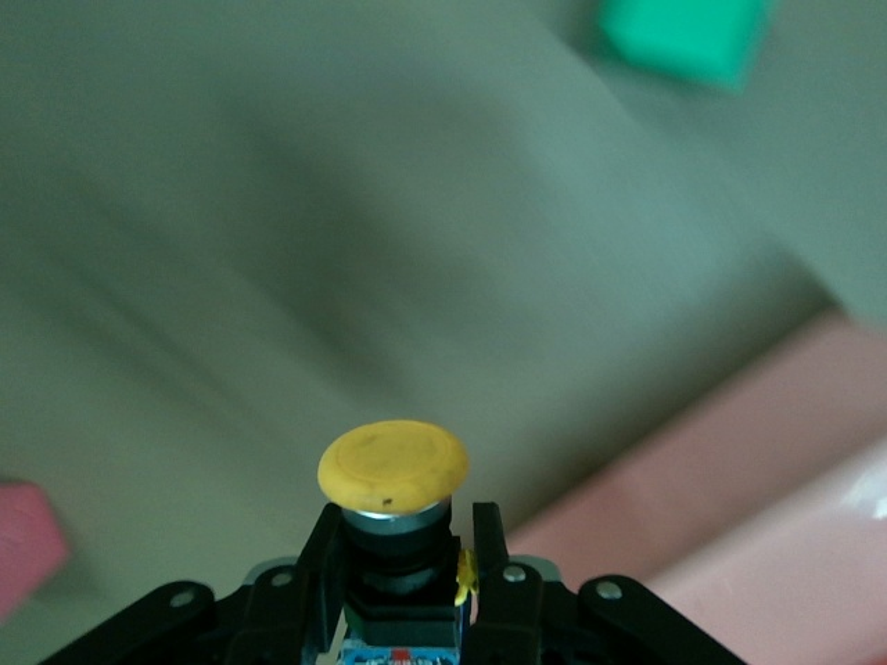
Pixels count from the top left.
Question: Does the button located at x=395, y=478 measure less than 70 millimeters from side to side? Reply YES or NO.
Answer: YES

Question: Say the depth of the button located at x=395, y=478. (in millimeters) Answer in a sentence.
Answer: The button located at x=395, y=478 lies at roughly 134 millimeters from the camera.

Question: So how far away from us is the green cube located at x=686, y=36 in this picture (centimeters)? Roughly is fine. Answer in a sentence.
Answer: The camera is separated from the green cube located at x=686, y=36 by 19 centimeters.

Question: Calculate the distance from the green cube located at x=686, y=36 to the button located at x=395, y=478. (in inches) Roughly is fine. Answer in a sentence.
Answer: Taking depth into account, the green cube located at x=686, y=36 and the button located at x=395, y=478 are 7 inches apart.

